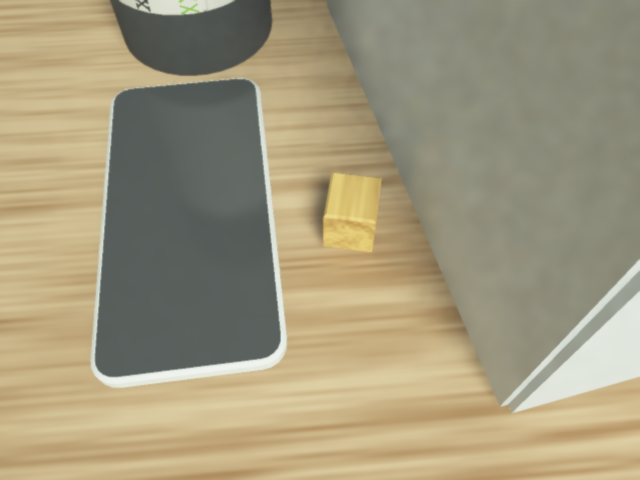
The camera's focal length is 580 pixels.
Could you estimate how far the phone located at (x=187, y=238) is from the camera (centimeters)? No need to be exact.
Approximately 26 centimetres.
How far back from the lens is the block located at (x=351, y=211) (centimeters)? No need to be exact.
Approximately 24 centimetres.
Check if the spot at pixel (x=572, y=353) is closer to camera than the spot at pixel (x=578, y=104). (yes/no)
No.
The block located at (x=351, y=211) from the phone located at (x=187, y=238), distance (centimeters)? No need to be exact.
Approximately 7 centimetres.
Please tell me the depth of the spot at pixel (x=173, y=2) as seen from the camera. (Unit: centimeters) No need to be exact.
Approximately 28 centimetres.
